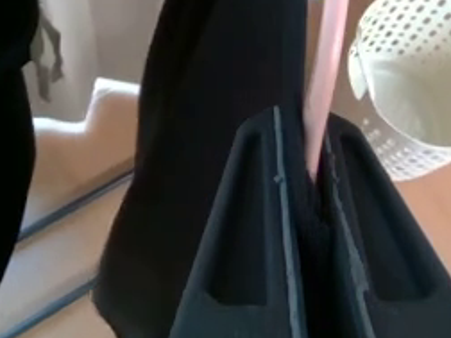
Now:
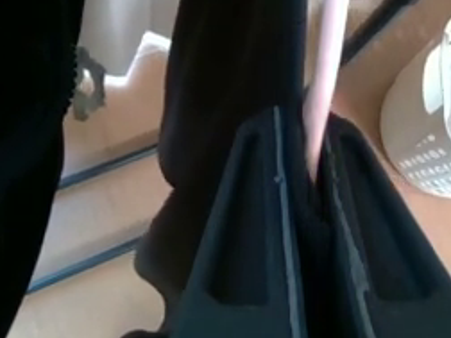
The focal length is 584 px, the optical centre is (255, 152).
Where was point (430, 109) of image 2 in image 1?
[358, 95]
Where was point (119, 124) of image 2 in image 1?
[82, 167]
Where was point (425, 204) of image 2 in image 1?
hidden
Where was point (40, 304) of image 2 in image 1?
out of view
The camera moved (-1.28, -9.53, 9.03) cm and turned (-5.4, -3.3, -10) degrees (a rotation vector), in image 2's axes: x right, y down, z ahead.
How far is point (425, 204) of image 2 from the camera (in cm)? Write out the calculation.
In image 1: hidden, so can't triangulate
Estimated depth ≈ 128.8 cm
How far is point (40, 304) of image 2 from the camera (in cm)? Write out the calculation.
In image 1: out of view, so can't triangulate
Estimated depth ≈ 109.5 cm
